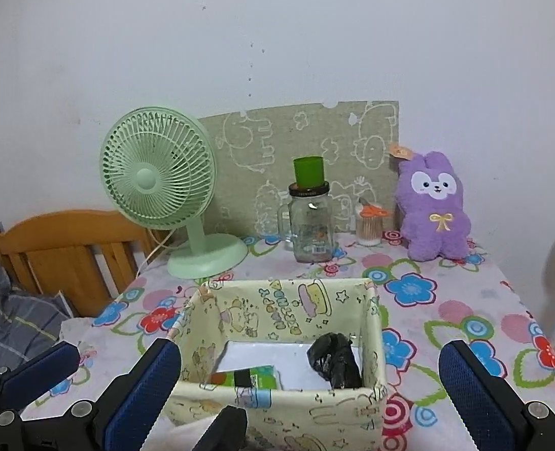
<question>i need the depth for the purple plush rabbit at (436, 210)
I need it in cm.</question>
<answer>50.5 centimetres.</answer>
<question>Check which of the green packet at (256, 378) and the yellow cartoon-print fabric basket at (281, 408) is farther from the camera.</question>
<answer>The green packet.</answer>
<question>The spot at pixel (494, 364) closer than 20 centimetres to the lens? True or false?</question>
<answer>False.</answer>
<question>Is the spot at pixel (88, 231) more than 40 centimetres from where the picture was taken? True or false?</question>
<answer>True.</answer>
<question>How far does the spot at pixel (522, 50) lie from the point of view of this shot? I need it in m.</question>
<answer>0.451 metres.</answer>
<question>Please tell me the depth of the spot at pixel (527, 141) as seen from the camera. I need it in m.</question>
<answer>0.524 metres.</answer>
